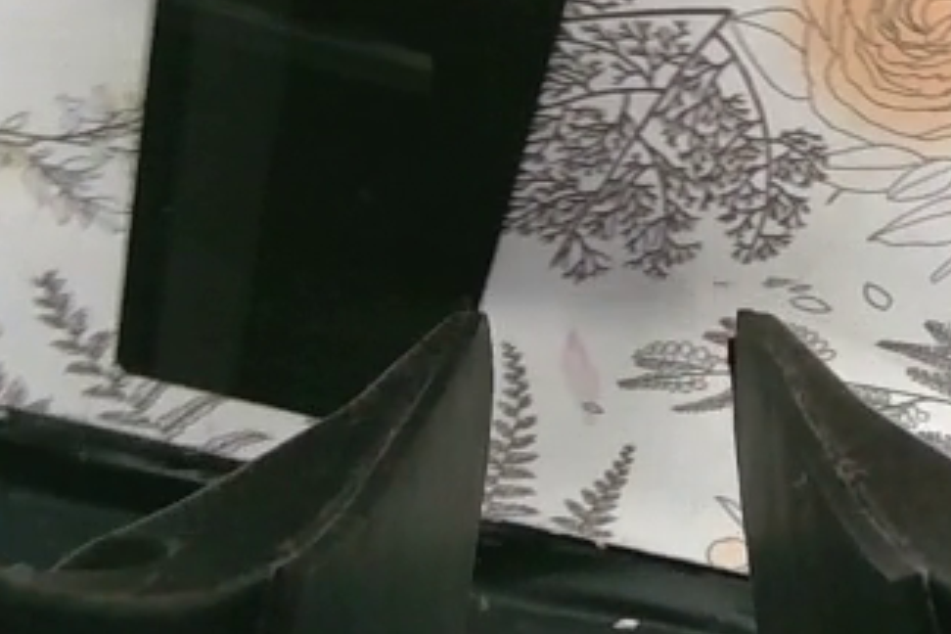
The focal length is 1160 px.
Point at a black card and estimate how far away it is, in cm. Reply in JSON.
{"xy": [347, 57], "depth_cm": 15.9}
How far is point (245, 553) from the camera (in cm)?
7.4
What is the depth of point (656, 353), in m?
0.18
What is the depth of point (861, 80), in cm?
16.0
